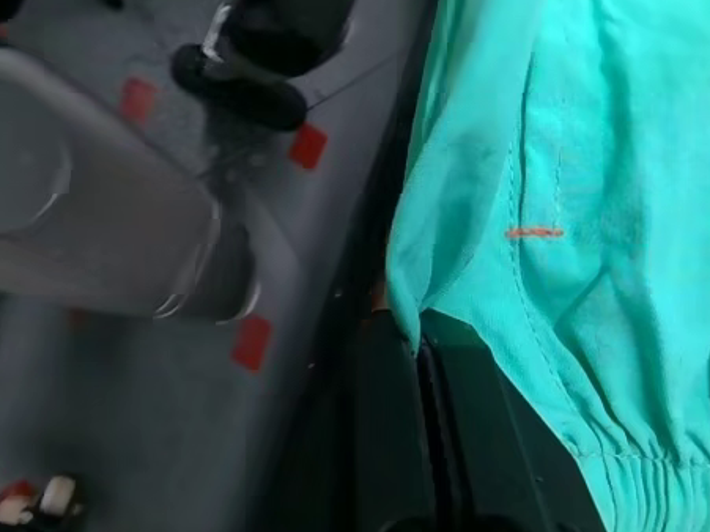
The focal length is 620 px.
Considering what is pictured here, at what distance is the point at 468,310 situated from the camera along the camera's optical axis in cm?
10.3

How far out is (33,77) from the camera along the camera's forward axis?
0.683 feet

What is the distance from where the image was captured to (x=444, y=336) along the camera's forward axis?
83mm

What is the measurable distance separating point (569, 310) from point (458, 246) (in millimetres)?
31

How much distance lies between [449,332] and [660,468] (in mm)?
55

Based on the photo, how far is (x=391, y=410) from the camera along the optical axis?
2.74 inches

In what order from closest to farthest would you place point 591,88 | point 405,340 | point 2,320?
point 405,340 < point 591,88 < point 2,320

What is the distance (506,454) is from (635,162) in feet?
0.217

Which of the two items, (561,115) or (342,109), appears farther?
(342,109)

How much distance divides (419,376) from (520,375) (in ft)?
0.105

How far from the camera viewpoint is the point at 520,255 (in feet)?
0.365

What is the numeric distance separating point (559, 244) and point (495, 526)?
61 mm

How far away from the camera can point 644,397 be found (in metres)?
0.107

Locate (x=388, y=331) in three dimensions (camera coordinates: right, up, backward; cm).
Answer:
(0.4, -0.9, -8.3)

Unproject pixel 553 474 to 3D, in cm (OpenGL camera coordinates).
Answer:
(2.2, -2.3, -6.8)

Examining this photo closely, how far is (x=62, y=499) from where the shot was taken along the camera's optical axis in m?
0.729

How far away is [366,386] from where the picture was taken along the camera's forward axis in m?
0.072

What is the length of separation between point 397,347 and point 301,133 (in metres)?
0.721

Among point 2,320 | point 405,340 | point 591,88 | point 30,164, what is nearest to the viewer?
point 405,340

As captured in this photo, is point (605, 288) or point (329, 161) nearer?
point (605, 288)

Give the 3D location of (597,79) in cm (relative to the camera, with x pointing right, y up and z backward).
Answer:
(4.4, 3.4, -11.5)

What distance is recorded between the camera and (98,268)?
253mm

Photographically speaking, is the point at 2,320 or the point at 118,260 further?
the point at 2,320
